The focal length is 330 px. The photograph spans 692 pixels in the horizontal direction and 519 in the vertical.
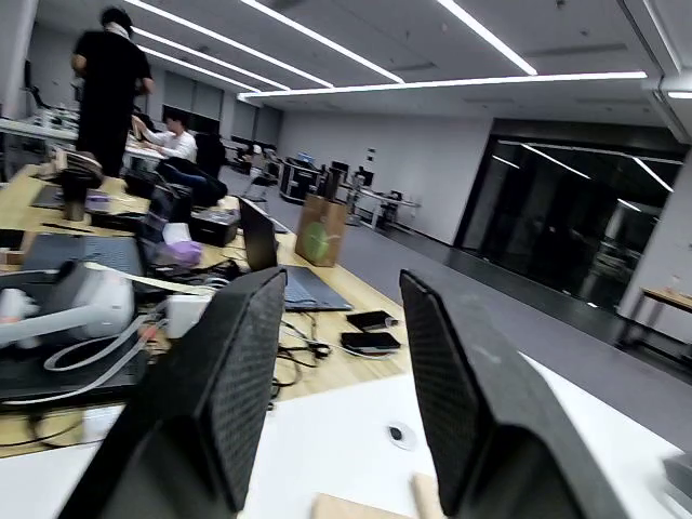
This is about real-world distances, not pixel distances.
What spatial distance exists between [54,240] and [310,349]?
808 millimetres

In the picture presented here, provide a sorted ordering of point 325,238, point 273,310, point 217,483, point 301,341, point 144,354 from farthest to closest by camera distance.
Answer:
point 325,238, point 301,341, point 144,354, point 273,310, point 217,483

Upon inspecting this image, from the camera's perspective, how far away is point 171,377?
5.7 centimetres

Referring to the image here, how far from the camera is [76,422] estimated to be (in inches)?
16.78

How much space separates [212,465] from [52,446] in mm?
500

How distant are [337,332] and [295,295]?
0.21m

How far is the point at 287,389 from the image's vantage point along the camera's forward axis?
603 millimetres

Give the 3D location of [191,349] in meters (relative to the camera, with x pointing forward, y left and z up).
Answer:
(0.063, 0.029, -0.016)

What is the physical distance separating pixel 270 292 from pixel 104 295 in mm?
580

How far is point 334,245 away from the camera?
1404mm

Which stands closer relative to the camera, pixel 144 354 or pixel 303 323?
pixel 144 354

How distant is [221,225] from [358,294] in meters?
0.59

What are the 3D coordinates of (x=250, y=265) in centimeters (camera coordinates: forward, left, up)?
(111.7, 32.1, 0.8)

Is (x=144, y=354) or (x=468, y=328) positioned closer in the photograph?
(x=468, y=328)

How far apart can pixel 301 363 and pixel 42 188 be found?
4.743 ft

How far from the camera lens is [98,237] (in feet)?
3.37

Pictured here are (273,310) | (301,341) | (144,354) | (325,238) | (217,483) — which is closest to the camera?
(217,483)

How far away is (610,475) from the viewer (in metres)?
0.61

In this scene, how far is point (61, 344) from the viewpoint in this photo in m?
0.50

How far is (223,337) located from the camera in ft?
0.21

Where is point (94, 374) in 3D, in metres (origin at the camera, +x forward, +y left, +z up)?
(0.480, 0.365, -0.157)

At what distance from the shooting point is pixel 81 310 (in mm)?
497
